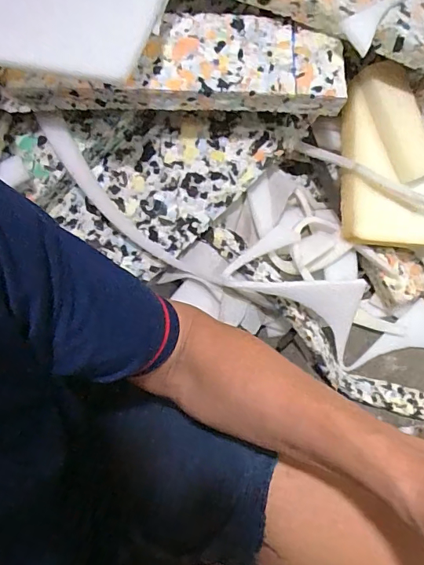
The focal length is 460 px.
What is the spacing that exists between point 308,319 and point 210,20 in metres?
0.433

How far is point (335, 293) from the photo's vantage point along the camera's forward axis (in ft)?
2.131

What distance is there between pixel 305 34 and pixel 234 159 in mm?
181

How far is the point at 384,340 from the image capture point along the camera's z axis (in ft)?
2.506

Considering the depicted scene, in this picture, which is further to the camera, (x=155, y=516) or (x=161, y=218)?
(x=161, y=218)

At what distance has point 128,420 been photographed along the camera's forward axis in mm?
431

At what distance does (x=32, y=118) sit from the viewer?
23.71 inches

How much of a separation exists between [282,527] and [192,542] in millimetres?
109

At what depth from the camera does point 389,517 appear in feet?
1.067

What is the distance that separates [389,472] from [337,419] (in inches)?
1.65

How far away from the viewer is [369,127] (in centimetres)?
69.1

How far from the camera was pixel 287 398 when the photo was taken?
0.986 feet

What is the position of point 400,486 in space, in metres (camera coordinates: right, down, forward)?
(0.097, 0.105, 0.236)

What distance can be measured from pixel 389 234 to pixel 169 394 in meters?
0.511

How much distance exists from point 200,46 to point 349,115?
0.269 metres

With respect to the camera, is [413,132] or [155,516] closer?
[155,516]

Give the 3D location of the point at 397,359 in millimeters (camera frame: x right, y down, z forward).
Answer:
(308, 127, 760)

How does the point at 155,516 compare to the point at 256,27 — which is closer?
the point at 155,516

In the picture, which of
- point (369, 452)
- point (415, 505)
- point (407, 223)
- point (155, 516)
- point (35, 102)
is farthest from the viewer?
point (407, 223)

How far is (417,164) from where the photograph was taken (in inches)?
26.79

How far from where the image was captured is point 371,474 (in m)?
0.250

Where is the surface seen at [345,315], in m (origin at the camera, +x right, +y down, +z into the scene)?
(0.198, 0.049, 0.683)

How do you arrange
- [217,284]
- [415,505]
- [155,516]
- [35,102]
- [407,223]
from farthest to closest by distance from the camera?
1. [407,223]
2. [217,284]
3. [35,102]
4. [155,516]
5. [415,505]
